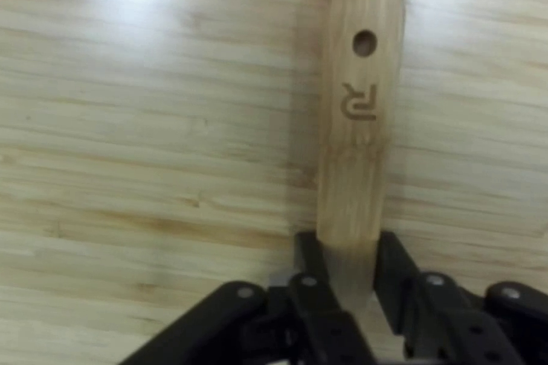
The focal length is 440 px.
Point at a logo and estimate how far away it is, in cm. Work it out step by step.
Position in the image: (362, 106)
Opposite edges: (341, 101), (375, 101)
Apparent span = 375 − 341 = 34 px
Real span ≈ 1.0 cm
Depth = focal length × real span ÷ apparent span = 440 × 1.0 ÷ 34 = 12.9 cm
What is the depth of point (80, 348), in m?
0.19
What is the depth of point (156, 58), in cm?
15.6
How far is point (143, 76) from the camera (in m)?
0.16
